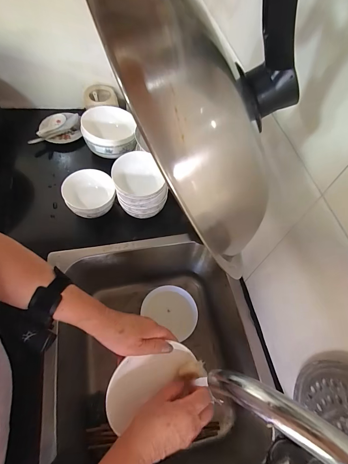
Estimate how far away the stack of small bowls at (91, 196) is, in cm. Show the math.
Edges: (60, 192), (115, 192)
Actual size ≈ 12.6 cm
Size in the image = 115 - 60 = 55 px
Focal length ≈ 260 px
Distance from the camera = focal length · actual size / size in the image = 260 · 12.6 / 55 = 59.6 cm
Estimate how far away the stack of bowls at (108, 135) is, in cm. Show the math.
Edges: (80, 128), (136, 128)
Actual size ≈ 14.7 cm
Size in the image = 136 - 80 = 56 px
Distance from the camera = focal length · actual size / size in the image = 260 · 14.7 / 56 = 68.2 cm
